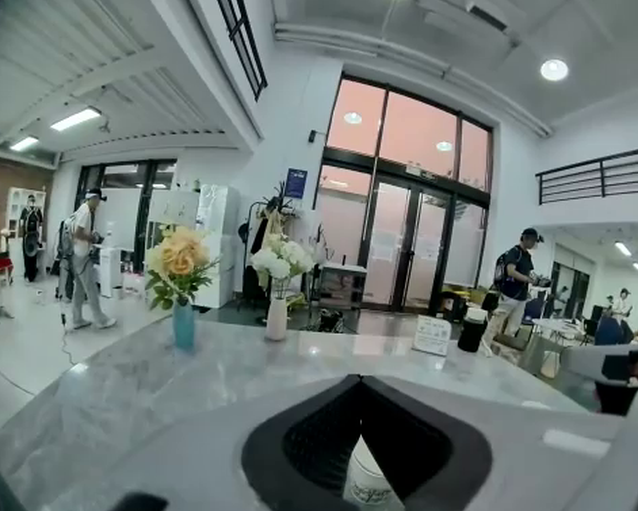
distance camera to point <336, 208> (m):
3.45
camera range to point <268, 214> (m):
2.62
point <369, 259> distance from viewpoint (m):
3.46
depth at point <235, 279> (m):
3.20
